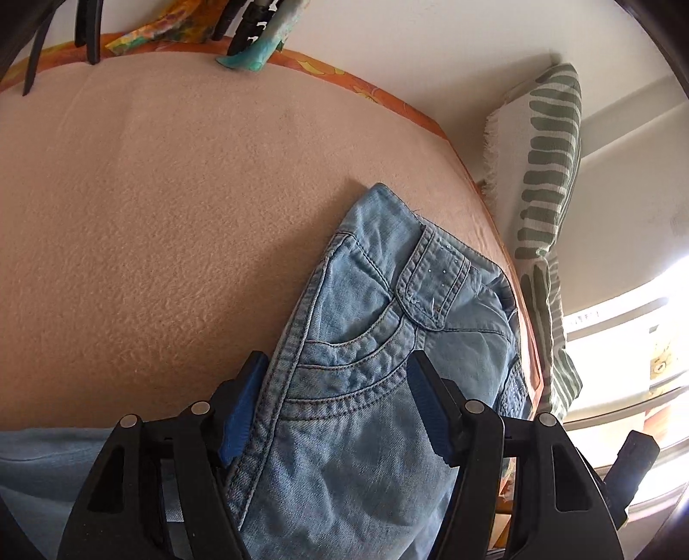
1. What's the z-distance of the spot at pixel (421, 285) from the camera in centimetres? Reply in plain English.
Roughly 18.7 cm from the viewpoint.
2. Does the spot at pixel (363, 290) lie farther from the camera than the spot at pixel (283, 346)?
yep
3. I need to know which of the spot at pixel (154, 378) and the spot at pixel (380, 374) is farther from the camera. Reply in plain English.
Probably the spot at pixel (380, 374).
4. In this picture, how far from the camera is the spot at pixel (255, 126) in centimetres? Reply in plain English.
Its depth is about 14.9 cm.
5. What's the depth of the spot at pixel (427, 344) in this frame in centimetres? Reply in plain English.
The spot at pixel (427, 344) sits about 17.4 cm away.
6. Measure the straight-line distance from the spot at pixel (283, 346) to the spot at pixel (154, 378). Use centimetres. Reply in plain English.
Best guess: 5.6 cm.
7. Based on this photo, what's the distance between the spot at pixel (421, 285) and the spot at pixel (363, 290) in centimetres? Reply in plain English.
My estimate is 5.6 cm.
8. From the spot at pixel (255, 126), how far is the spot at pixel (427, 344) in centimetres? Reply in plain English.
About 19.1 cm, straight-line.
